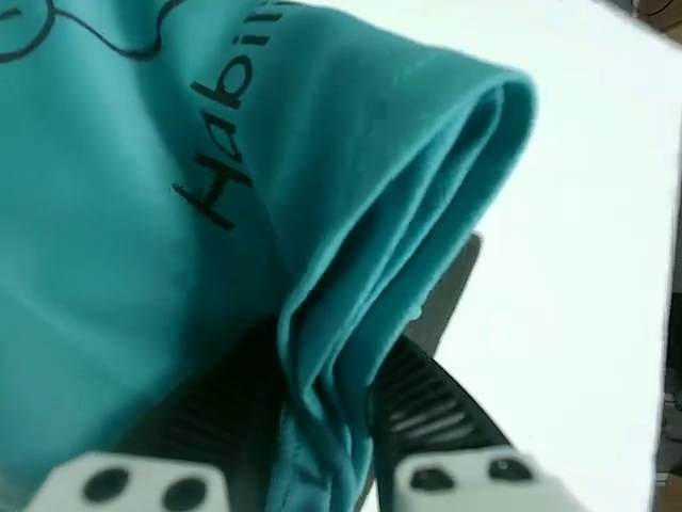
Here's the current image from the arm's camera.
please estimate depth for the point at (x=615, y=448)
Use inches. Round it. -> 13 inches.
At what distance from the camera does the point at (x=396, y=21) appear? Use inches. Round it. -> 11 inches.
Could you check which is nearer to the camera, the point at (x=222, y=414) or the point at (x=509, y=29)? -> The point at (x=222, y=414).
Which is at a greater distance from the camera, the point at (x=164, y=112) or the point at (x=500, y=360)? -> The point at (x=500, y=360).
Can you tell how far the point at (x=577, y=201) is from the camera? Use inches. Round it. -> 13 inches.
